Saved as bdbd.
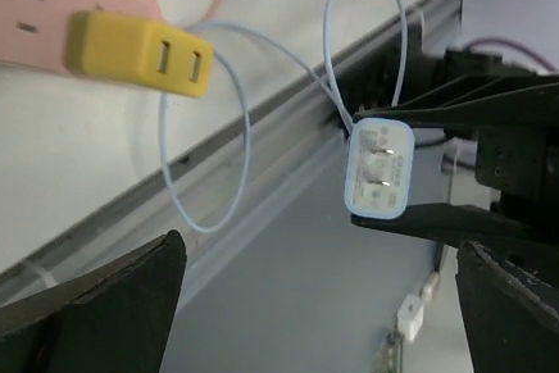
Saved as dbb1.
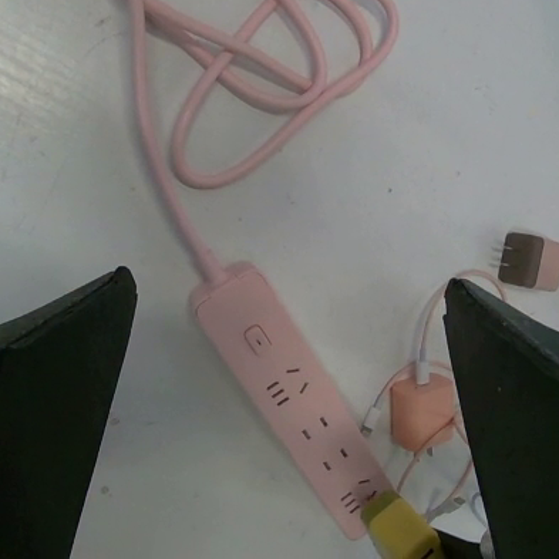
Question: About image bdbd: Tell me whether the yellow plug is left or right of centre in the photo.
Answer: Left.

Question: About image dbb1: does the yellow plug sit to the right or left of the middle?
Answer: Right.

